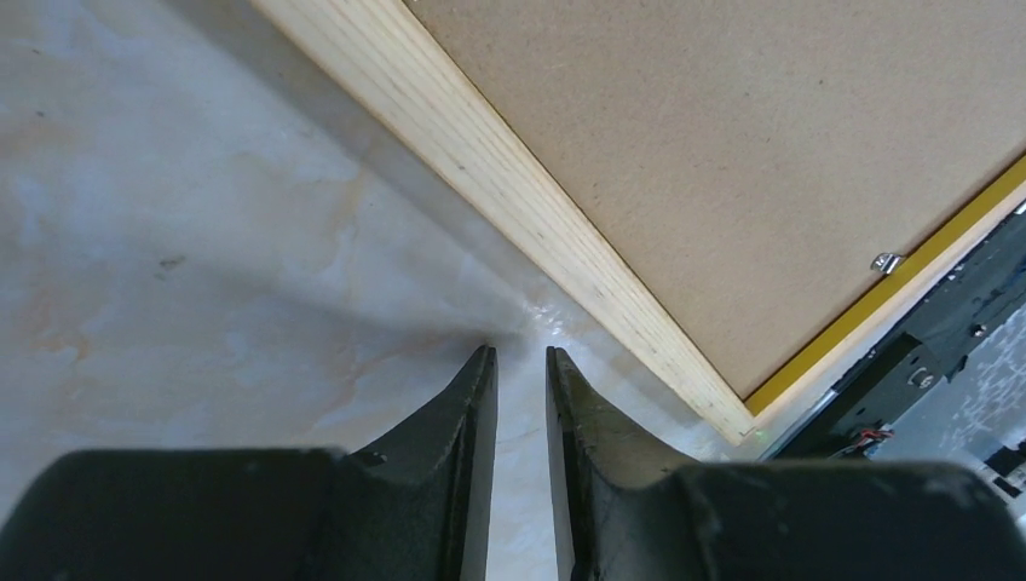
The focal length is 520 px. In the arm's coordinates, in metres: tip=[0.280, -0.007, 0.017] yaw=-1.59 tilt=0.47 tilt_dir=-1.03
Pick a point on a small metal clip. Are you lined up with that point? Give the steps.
Small metal clip: at (885, 263)
Where the gripper would land: (512, 343)
Offset right in the image ≈ 0.160 m
Offset up in the image ≈ -0.010 m, ignoring height (the point only appears above the landing spot because of the viewpoint)
Image right, in the arm's axes = (cos(yaw), sin(yaw)) = (cos(-1.59), sin(-1.59)) = (-0.019, -1.000)
Image up, in the arm's axes = (-sin(yaw), cos(yaw)) = (1.000, -0.019)
Move = offset right · image right + offset up · image up = 0.160 · (-0.019, -1.000) + (-0.010) · (1.000, -0.019) = (-0.013, -0.160) m
New position = tip + move = (0.280, -0.007) + (-0.013, -0.160) = (0.267, -0.167) m
Distance to move = √((-0.013)² + (-0.160)²) = 0.161 m
Lined up (within 0.02 m)? 0.161 ≥ 0.02, so no
